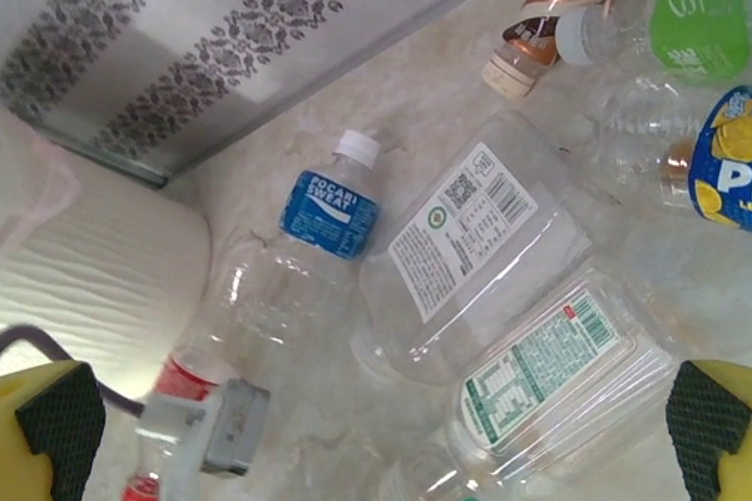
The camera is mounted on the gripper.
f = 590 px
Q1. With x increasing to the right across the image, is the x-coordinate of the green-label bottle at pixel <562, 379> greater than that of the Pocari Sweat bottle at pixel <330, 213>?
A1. yes

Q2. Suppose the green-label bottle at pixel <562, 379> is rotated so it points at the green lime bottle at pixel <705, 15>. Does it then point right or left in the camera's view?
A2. right

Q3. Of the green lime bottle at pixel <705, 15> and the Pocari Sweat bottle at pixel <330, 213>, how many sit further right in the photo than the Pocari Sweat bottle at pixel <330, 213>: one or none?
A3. one

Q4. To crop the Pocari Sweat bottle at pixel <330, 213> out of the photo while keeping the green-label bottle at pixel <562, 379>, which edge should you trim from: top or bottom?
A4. top

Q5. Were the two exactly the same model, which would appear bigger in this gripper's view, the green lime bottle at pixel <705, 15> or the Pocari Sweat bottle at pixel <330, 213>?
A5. the green lime bottle

